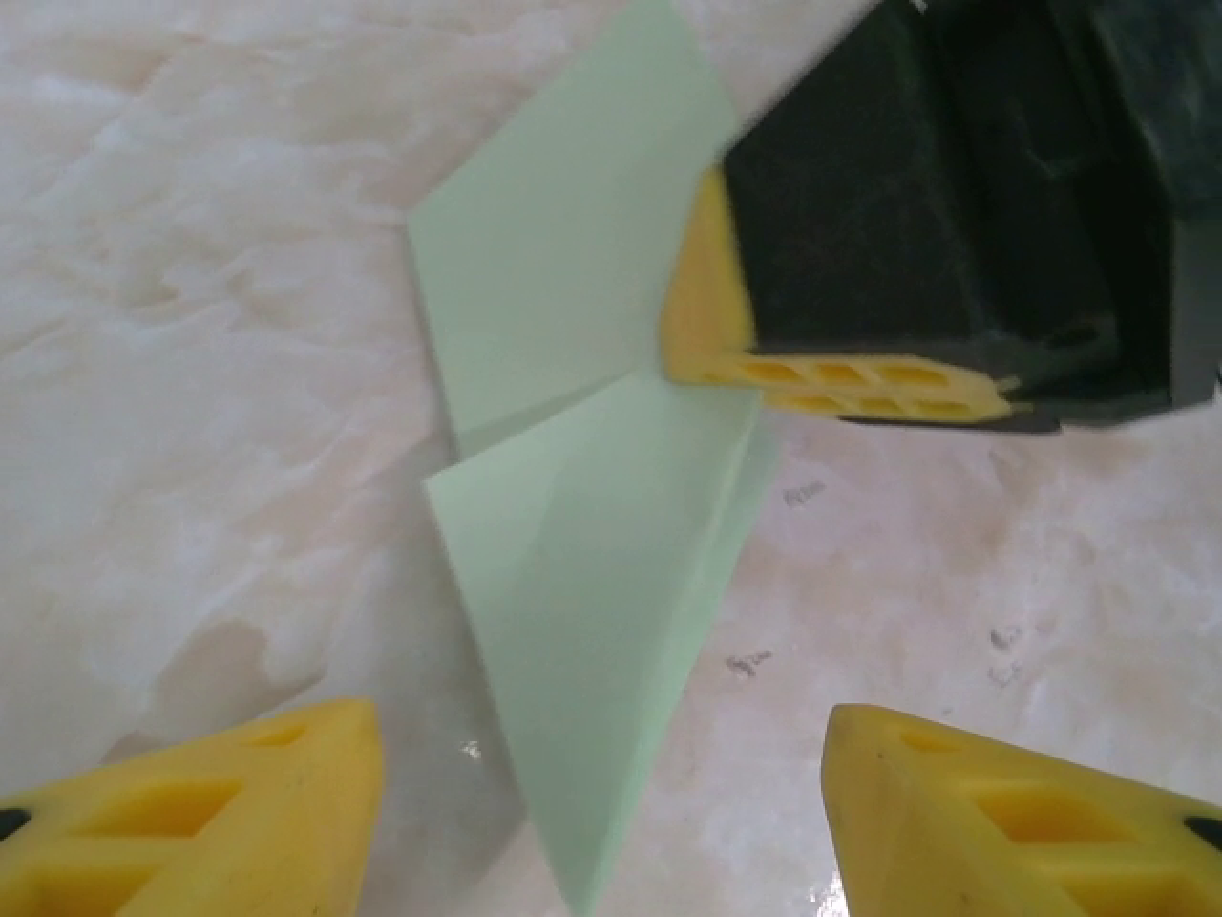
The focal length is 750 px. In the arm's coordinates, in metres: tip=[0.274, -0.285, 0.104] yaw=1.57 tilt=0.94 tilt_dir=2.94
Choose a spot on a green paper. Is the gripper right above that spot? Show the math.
Green paper: at (617, 564)
Going straight down, the gripper lands at: (520, 772)
Offset right in the picture ≈ 0.013 m
Offset up in the picture ≈ 0.037 m
Picture right, in the arm's axes = (cos(yaw), sin(yaw)) = (cos(1.57), sin(1.57)) = (0.001, 1.000)
Picture up, in the arm's axes = (-sin(yaw), cos(yaw)) = (-1.000, 0.001)
Move = offset right × picture right + offset up × picture up = 0.013 × (0.001, 1.000) + 0.037 × (-1.000, 0.001) = (-0.037, 0.013) m
Target = tip + move = (0.274, -0.285) + (-0.037, 0.013) = (0.237, -0.272) m
Length of the move = √((-0.037)² + 0.013²) = 0.039 m
Lined up (within 0.02 m)? 0.039 ≥ 0.02, so no
